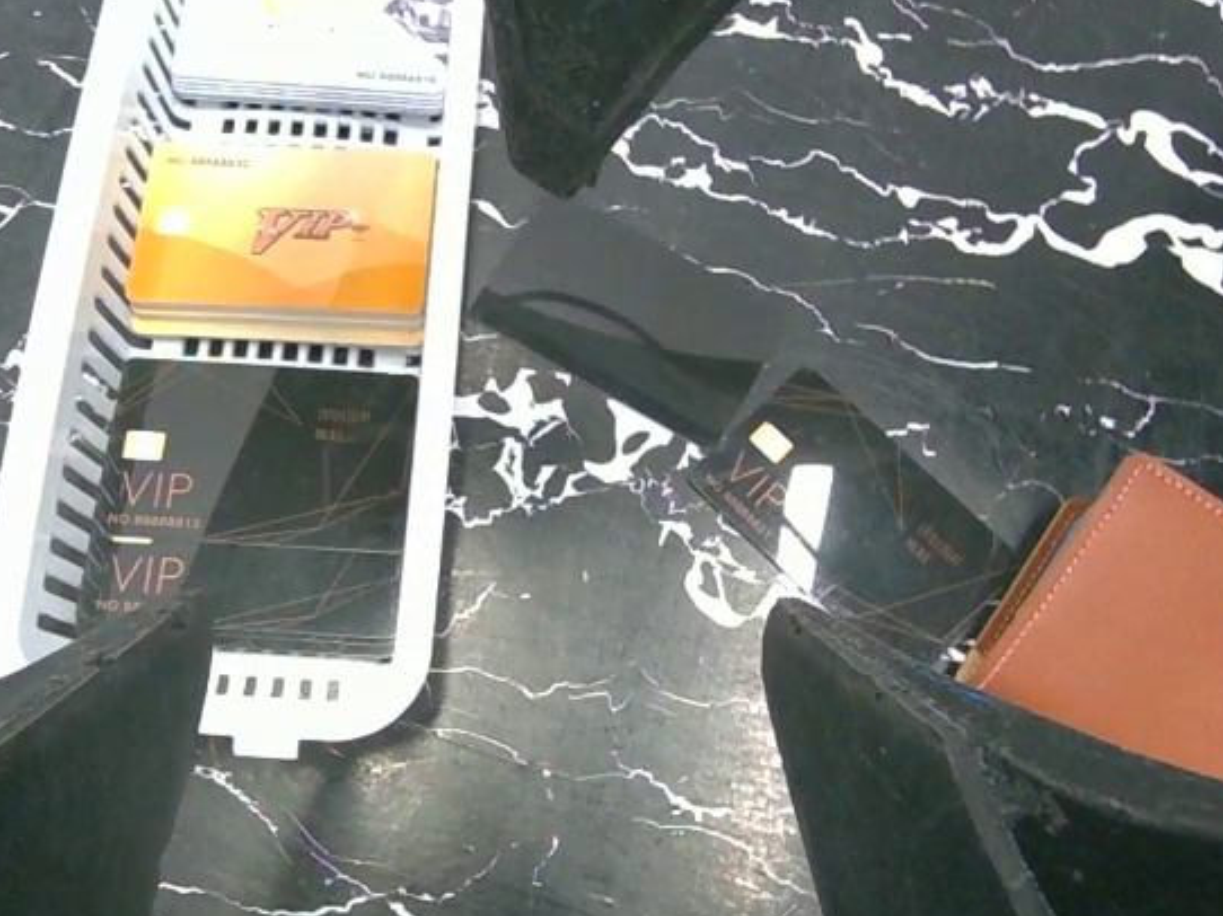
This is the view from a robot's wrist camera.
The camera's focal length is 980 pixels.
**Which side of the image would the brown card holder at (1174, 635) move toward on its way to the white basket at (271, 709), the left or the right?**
left

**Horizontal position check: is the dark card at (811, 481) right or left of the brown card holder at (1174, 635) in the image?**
left

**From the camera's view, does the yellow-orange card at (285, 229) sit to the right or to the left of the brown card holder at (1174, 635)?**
left

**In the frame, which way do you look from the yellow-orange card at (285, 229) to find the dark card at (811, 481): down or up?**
down

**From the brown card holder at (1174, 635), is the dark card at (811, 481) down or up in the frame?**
up

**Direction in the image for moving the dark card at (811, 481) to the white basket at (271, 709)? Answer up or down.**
down

